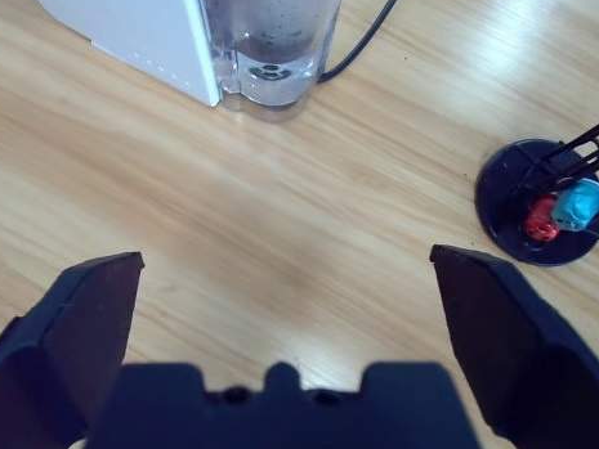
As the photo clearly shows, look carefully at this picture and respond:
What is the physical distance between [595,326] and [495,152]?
16.8cm

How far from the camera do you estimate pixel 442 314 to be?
0.31 meters

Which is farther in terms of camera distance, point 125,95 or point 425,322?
point 125,95

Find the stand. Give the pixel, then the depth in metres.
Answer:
(501, 200), 0.332 metres

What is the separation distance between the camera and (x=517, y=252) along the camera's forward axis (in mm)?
320

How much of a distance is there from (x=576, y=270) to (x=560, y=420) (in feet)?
1.05

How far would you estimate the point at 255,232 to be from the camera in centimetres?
31.6

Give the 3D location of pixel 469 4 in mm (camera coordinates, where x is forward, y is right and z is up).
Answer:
(391, 158, 204)

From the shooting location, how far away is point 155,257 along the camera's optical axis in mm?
303

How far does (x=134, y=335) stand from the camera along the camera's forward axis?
28.5 cm

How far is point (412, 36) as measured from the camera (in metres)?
0.38

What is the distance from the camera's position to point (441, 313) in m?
0.31

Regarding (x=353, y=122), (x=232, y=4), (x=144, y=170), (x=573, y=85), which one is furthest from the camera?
(x=573, y=85)

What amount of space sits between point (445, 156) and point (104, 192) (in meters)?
0.29

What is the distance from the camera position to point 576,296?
1.059 feet

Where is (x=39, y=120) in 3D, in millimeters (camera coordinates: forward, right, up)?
(327, -221, 89)

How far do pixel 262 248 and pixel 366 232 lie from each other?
8.8 cm

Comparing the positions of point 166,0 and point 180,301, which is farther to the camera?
point 180,301
